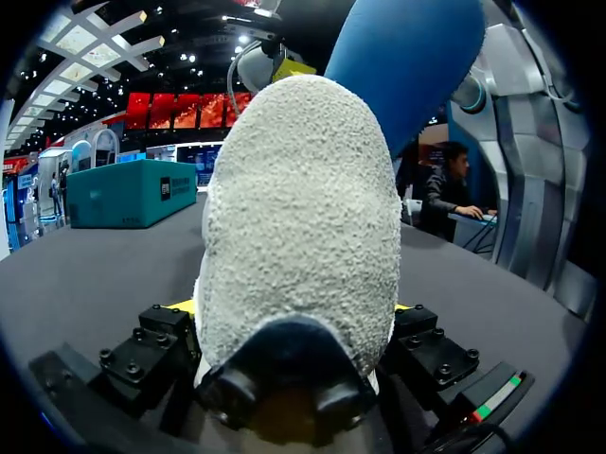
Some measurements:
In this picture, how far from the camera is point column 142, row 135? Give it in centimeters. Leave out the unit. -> 397.6
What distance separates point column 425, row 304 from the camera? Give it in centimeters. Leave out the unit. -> 14.5
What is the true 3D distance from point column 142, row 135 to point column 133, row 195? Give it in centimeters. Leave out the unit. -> 600.8
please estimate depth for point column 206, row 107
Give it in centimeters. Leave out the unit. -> 441.7
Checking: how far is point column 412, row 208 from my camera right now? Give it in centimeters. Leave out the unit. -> 159.6
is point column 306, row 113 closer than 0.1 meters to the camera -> yes
